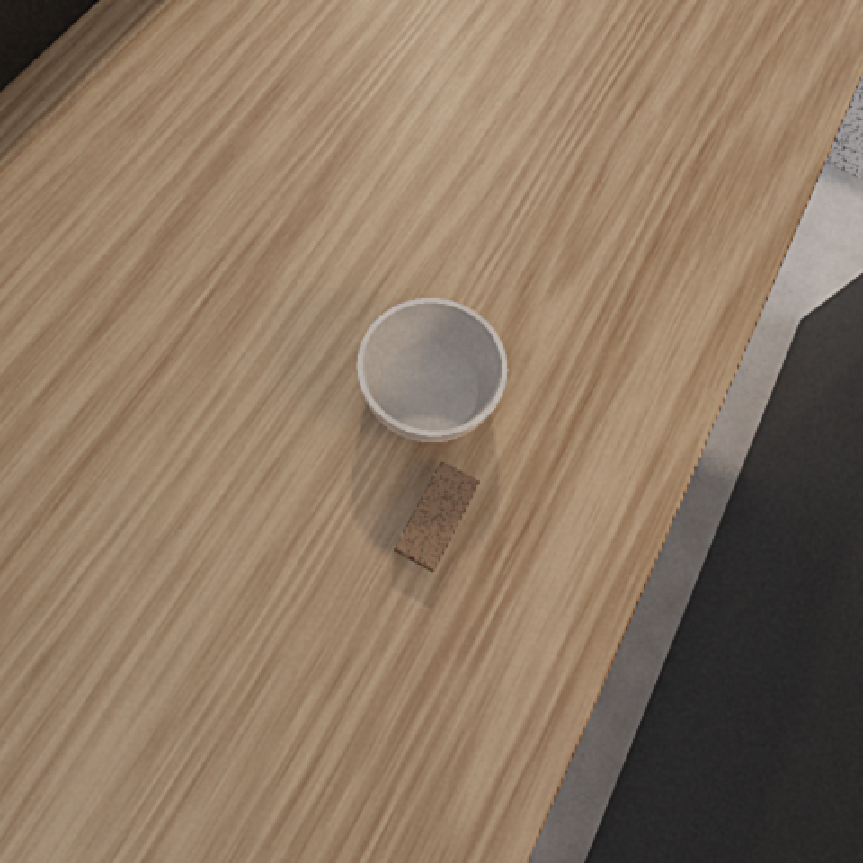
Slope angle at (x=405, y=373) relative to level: 0°
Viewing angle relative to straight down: 19°
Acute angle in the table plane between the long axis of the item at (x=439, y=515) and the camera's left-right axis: 62°
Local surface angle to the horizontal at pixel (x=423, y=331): 70°
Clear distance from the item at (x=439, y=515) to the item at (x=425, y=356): 14 mm
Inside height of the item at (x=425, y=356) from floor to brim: 43 mm
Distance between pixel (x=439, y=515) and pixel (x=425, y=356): 127 mm
